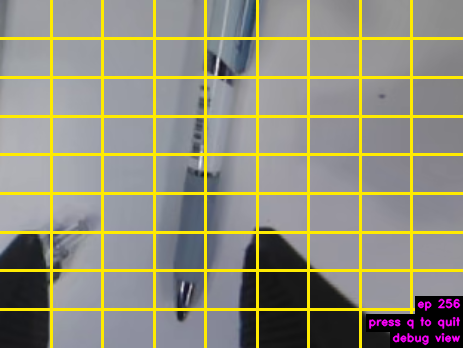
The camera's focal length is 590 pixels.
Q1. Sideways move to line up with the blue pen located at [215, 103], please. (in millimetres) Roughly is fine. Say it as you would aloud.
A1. right by twenty-seven millimetres

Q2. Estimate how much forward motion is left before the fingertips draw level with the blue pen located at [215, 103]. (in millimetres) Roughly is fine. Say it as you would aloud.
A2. eighty-three millimetres

